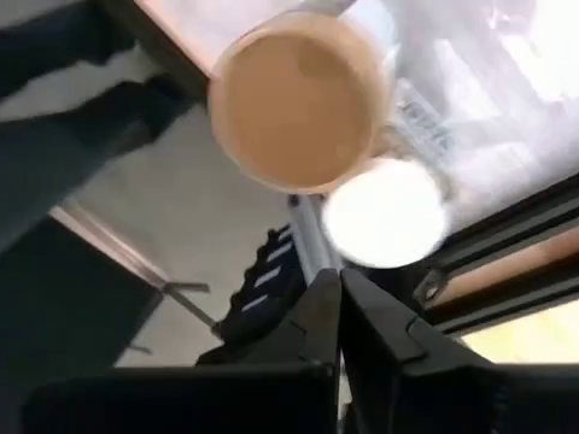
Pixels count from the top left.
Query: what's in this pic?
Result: A blurry, tilted wrist-cam view of a black gripper near a round tan-topped item and a smaller white round one, with clear plastic to the right and a pale floor and dark shapes to the left.
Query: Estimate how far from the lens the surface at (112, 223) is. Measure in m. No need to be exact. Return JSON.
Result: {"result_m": 1.56}
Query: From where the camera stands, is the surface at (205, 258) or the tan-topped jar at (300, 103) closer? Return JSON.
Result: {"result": "tan-topped jar at (300, 103)"}
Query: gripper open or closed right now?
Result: looks closed
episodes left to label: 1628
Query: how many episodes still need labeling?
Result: There are 1628 episodes left to label.
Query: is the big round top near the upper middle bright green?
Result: no, it's tan
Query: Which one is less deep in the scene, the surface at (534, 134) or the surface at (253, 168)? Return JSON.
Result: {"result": "surface at (253, 168)"}
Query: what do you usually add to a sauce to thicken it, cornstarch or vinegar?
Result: cornstarch
